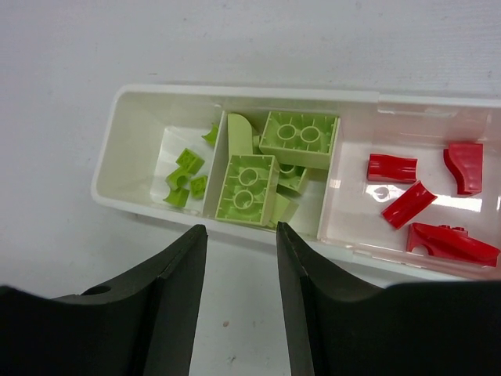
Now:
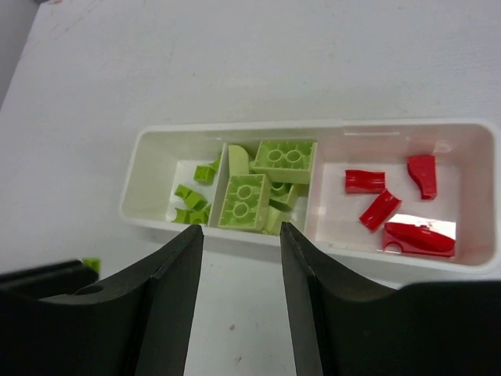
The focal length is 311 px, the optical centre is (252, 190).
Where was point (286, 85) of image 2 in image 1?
[300, 40]
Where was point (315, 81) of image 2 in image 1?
[336, 37]
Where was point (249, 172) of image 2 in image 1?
[253, 151]
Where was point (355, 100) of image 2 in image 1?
[385, 65]
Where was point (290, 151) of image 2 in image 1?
[305, 127]
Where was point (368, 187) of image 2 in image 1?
[396, 176]
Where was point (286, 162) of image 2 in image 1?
[300, 141]
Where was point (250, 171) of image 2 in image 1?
[254, 150]
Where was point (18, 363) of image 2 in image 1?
on the gripper
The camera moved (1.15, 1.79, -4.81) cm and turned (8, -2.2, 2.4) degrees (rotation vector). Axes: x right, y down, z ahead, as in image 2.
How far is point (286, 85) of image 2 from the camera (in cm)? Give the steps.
Same point in image 1: (300, 40)
Lens distortion: small
Without the rotation = (300, 40) rotated by (-8, 2.2, -2.4) degrees = (304, 88)
Parallax in x = 304 − 286 = 18 px
Pixels from centre = 304 − 252 = 52 px
Depth = (focal length × move right − pixels from centre × move ahead) / parallax = (311 × 1.15 − 52 × (-4.81)) / 18 = (357.65 − (-250.12)) / 18 = 607.77 / 18 = 33.8 cm
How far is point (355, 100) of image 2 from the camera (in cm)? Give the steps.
Same point in image 1: (385, 65)
Lens distortion: small
Without the rotation = (385, 65) rotated by (-8, 2.2, -2.4) degrees = (389, 106)
Parallax in x = 389 − 355 = 34 px
Pixels from centre = 389 − 252 = 137 px
Depth = (focal length × move right − pixels from centre × move ahead) / parallax = (311 × 1.15 − 137 × (-4.81)) / 34 = (357.65 − (-658.97)) / 34 = 1016.62 / 34 = 29.9 cm
